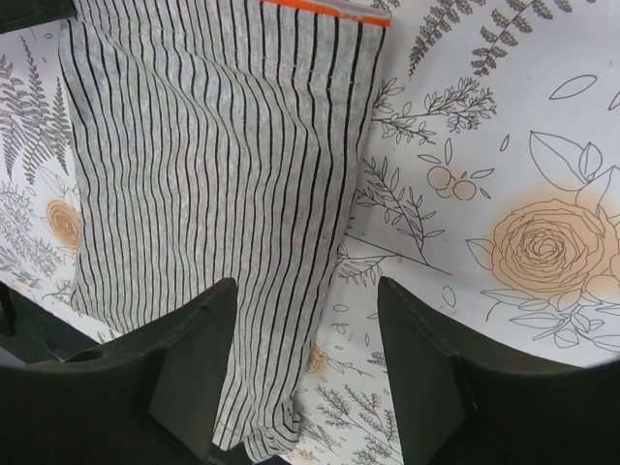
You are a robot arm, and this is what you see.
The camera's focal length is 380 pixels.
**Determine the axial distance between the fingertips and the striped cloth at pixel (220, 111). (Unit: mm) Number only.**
72

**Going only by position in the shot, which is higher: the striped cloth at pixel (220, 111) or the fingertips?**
the striped cloth at pixel (220, 111)

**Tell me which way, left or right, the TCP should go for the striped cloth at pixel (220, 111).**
left

